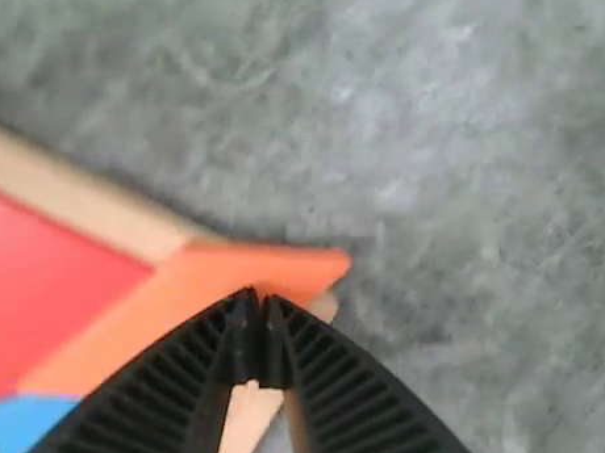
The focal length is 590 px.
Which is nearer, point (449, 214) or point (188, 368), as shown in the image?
point (188, 368)

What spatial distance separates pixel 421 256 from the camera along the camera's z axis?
144mm

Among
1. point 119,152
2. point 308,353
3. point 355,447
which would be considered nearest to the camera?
point 355,447

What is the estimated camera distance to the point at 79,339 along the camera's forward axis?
136mm

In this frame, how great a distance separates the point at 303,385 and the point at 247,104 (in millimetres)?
65

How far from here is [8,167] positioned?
5.04 inches

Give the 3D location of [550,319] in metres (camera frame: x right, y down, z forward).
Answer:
(0.063, 0.024, 0.152)

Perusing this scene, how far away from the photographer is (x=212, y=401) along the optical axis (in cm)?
10.3

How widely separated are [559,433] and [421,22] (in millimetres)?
113

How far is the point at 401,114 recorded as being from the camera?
136 millimetres

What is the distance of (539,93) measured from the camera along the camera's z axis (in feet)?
0.451

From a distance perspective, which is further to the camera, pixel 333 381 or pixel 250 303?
pixel 250 303

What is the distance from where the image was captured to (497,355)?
0.153m

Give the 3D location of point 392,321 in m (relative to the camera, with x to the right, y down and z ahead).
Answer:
(0.022, 0.024, 0.148)

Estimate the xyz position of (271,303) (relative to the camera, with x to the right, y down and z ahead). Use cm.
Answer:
(-0.6, 1.6, 12.4)

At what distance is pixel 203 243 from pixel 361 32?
59 millimetres

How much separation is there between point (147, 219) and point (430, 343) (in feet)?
0.249

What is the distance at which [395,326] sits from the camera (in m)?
0.148

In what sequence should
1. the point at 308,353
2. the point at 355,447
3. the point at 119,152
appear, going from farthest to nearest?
1. the point at 119,152
2. the point at 308,353
3. the point at 355,447

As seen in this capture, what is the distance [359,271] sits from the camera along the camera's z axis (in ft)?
0.472

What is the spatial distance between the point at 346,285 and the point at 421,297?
19 mm

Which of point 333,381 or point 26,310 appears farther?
point 26,310

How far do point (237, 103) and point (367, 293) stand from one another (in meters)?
0.055
